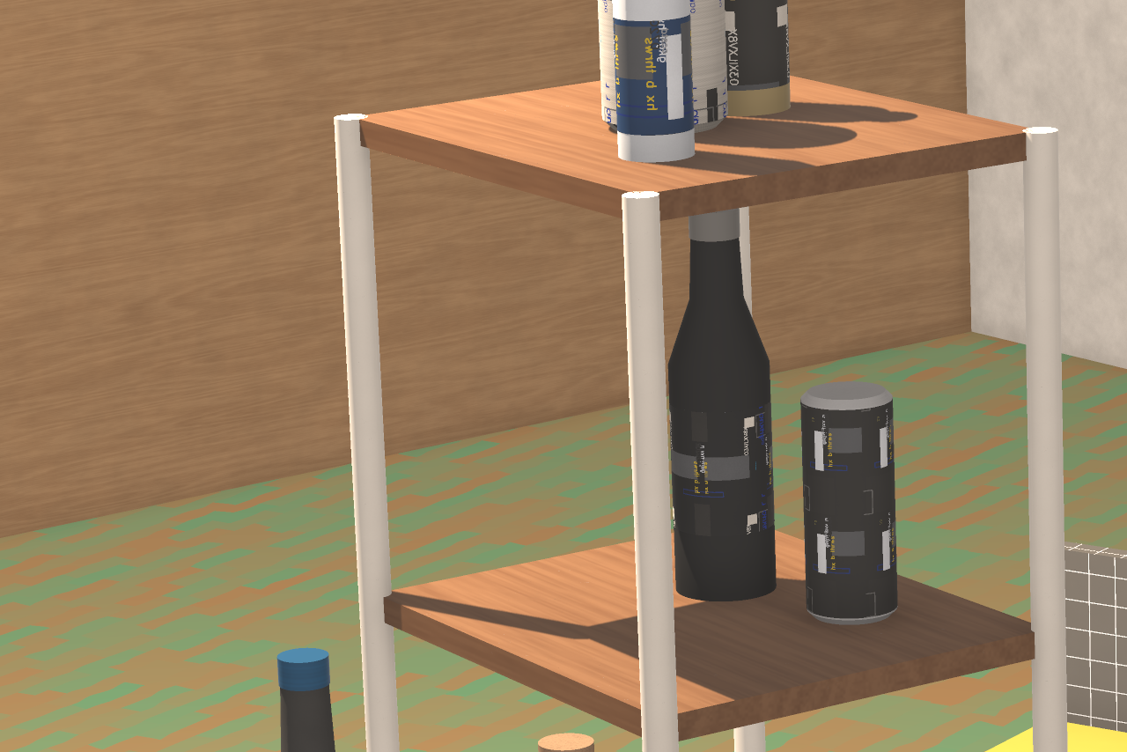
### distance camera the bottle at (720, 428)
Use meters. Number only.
2.76

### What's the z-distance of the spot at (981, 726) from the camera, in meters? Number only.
5.59

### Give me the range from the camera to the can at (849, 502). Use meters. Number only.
2.71

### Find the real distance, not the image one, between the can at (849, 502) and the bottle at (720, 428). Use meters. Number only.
0.10

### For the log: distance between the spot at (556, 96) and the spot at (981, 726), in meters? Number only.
2.89

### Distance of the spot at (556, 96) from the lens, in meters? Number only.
2.81

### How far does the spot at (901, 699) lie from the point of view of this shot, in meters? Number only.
5.71

